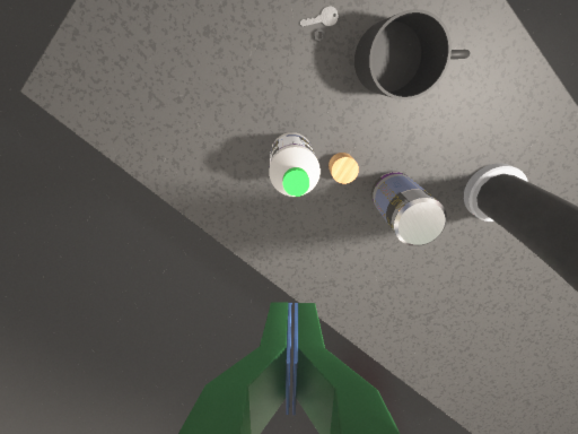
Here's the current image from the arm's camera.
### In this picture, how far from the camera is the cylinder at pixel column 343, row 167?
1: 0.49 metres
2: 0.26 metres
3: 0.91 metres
1

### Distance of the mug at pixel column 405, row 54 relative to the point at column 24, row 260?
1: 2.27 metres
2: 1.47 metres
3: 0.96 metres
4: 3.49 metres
2

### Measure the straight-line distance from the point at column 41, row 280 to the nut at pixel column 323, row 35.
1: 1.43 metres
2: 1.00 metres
1

